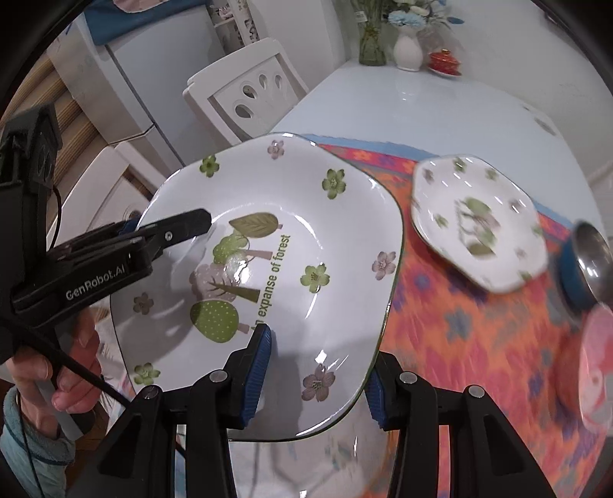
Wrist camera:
Distance of the spot at pixel (441, 407) from the lens? Measure in meters. Answer: 0.062 m.
Distance of the spot at pixel (359, 455) from the lens? Measure in meters. Answer: 0.160 m.
Distance of the spot at pixel (145, 251) from the lens? Measure in meters. Answer: 0.090 m.
Distance of the spot at pixel (186, 189) from the lens? Measure in meters. Answer: 0.155 m.
Distance of the spot at pixel (474, 257) from the lens? Measure in meters. Answer: 0.211 m.
Distance of the spot at pixel (121, 295) from the lens? Measure in meters. Answer: 0.131 m.
